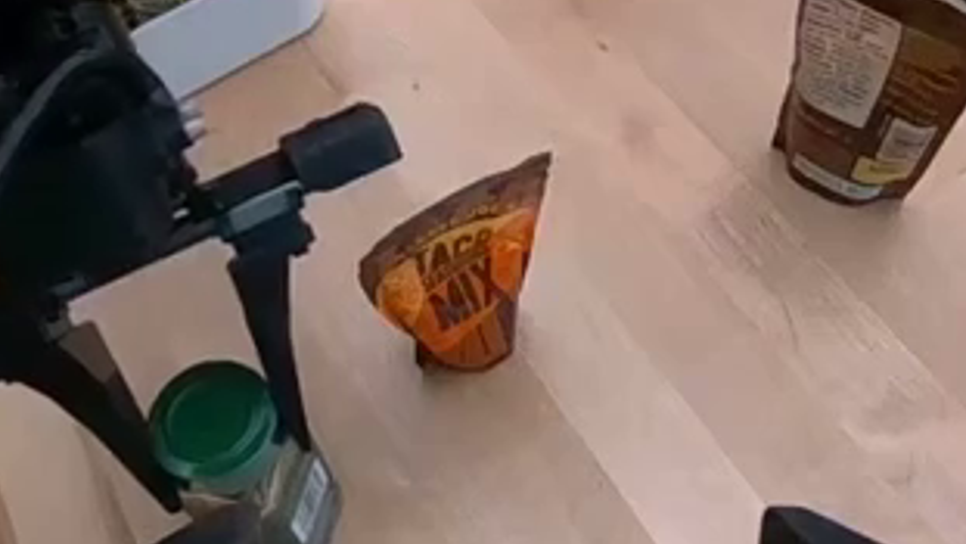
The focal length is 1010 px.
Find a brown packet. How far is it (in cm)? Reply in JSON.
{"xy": [896, 51], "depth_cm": 38.9}
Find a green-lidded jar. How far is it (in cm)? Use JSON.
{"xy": [212, 414], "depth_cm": 33.6}
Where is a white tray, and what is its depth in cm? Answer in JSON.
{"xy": [240, 20], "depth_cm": 53.0}
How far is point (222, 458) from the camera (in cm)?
32.8
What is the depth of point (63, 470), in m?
0.454
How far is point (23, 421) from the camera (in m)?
0.468
